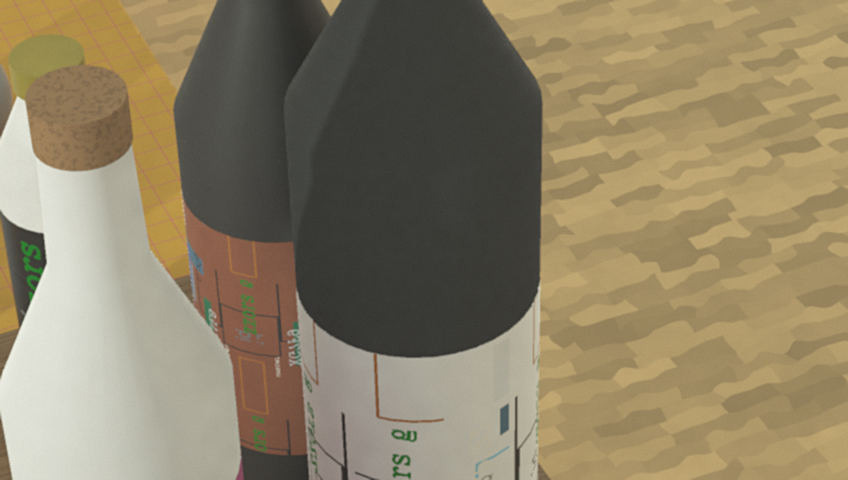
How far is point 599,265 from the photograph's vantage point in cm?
204.0

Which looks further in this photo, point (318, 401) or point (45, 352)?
point (318, 401)

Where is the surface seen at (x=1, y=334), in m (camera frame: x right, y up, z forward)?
(-0.190, -0.043, 1.072)

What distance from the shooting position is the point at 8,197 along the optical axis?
964 millimetres

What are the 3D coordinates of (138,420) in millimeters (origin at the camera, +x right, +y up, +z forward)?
(-89, -56, 740)

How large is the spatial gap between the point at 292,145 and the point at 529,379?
13.3cm

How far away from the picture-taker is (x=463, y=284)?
807mm

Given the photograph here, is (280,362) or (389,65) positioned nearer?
(389,65)

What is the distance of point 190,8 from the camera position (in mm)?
2358

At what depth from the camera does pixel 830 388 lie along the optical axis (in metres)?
1.916

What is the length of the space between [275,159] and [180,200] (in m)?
0.296

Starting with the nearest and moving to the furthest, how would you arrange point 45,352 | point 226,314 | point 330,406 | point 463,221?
point 45,352, point 463,221, point 330,406, point 226,314

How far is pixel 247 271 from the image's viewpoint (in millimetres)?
893

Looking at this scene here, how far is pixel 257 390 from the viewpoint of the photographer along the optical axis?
3.056 feet

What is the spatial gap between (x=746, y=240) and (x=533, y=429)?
47.29 inches

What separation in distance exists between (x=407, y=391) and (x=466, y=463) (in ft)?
0.144

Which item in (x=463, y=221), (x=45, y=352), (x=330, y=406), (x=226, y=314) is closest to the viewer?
(x=45, y=352)

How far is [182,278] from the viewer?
1.099m

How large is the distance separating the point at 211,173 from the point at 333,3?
59.24 inches

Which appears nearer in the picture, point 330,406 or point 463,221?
point 463,221

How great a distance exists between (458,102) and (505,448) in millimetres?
156

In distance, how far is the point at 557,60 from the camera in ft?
7.470

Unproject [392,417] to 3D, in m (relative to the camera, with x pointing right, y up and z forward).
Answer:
(-0.011, -0.063, 0.843)
